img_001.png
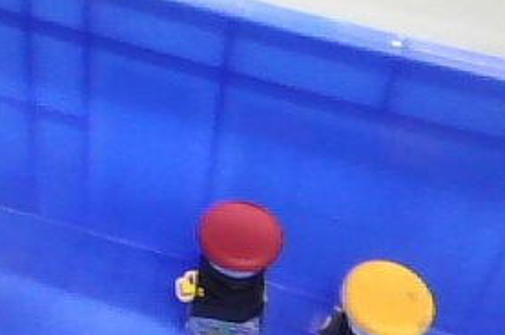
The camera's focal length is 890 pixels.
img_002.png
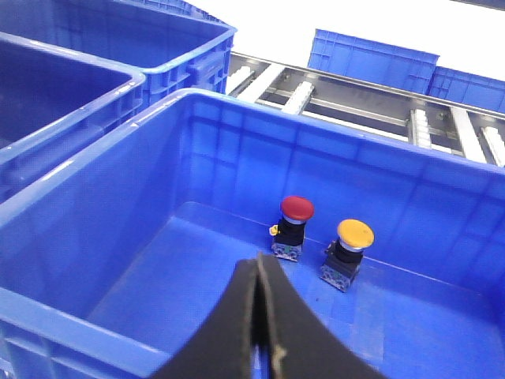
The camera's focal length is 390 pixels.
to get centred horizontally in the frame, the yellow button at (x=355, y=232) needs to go left.
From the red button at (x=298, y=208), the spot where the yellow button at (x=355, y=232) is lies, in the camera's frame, 56 mm to the right, 23 mm down and 23 mm back.
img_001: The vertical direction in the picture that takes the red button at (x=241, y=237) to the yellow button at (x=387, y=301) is down.
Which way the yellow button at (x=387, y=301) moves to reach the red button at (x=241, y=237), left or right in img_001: left.
